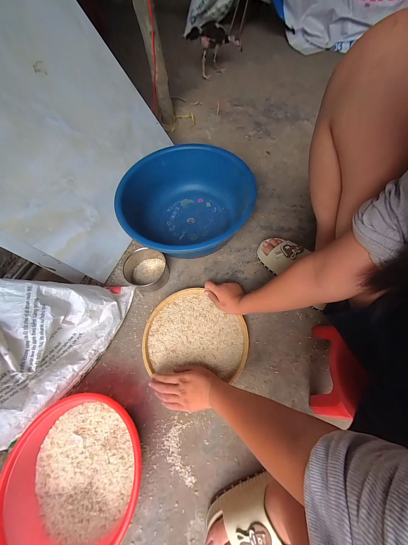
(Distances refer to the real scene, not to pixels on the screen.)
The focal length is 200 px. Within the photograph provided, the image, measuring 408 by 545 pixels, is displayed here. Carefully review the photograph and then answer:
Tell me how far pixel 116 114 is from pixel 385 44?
2.198 feet

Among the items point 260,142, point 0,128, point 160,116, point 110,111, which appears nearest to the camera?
point 0,128

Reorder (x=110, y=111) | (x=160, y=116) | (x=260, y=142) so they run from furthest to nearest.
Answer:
1. (x=160, y=116)
2. (x=260, y=142)
3. (x=110, y=111)

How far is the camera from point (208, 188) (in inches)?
28.83

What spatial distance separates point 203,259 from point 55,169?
0.454 m

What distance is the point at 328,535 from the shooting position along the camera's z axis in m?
0.162

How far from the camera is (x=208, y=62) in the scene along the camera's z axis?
104.9 centimetres

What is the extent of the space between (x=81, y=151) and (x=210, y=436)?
78.9 centimetres

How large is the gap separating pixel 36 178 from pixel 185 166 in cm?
42.1

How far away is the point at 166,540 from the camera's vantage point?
40.1 centimetres

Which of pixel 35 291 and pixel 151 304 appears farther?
pixel 151 304

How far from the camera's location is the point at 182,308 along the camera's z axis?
57.4 cm

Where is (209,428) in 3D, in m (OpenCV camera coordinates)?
(0.014, 0.351, 0.466)

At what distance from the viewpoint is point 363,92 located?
0.729ft

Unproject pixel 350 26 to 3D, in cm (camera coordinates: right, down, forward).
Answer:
(85.4, -143.3, 108.5)

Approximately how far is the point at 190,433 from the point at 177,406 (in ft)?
0.272

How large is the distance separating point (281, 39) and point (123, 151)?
151.5 cm

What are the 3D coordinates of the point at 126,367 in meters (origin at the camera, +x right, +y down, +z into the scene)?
(-0.199, 0.245, 0.540)

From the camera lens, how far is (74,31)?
50.3 centimetres

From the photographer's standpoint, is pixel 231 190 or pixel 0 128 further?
pixel 231 190

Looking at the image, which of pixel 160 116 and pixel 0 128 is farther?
pixel 160 116

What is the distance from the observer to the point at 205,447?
455 mm

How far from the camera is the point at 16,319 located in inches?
16.91
